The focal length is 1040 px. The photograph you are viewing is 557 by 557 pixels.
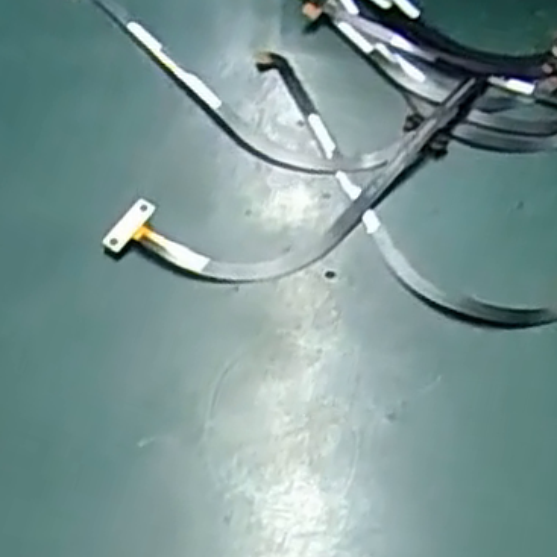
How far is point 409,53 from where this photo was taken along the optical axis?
21.4 centimetres

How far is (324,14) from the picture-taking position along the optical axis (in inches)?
8.68

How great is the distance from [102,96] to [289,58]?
38 millimetres

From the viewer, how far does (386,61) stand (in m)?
0.214

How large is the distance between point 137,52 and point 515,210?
0.082 m

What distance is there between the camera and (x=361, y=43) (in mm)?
217

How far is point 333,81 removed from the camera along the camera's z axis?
0.211 metres

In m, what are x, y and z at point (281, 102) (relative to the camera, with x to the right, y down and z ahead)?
(0.001, -0.034, 0.204)

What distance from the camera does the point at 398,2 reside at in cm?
22.2

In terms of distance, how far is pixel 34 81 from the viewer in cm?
21.1

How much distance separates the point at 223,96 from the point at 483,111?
0.166 feet

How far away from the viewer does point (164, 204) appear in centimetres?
18.7

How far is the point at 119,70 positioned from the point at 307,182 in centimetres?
4.8

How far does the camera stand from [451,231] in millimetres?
190

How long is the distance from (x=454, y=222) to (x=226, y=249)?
0.043m

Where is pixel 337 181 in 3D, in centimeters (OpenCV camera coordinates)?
(1.1, -1.8, 19.2)

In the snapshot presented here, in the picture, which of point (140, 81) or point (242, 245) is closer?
point (242, 245)

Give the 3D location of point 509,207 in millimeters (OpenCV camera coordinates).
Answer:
(43, -13, 190)

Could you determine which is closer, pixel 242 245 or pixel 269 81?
pixel 242 245

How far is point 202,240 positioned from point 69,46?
62mm
